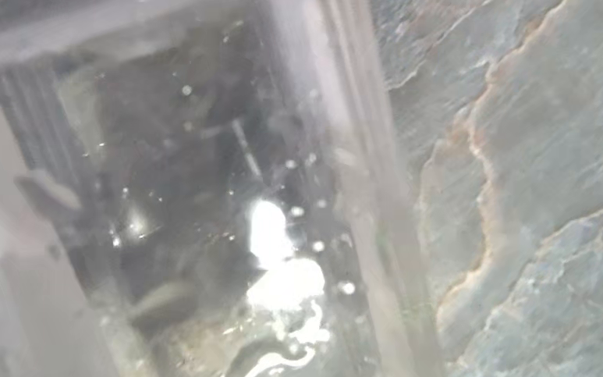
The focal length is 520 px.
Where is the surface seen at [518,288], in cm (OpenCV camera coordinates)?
(5.9, 2.5, 15.0)

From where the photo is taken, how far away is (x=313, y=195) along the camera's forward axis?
0.427ft

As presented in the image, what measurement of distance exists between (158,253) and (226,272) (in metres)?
0.017

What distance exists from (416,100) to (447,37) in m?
0.016

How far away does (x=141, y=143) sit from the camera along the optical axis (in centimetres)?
11.7

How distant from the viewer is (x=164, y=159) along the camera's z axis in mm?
119

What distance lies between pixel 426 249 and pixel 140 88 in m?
0.081

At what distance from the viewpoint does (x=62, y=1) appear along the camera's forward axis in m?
0.107

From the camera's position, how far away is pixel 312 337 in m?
0.139

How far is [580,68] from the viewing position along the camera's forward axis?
0.452 feet

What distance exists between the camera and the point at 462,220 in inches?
5.54

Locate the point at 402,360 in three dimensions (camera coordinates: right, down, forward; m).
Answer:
(0.027, 0.043, 0.147)

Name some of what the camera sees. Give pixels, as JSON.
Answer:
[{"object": "clear bottle", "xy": [168, 223]}]

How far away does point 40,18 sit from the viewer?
0.351ft
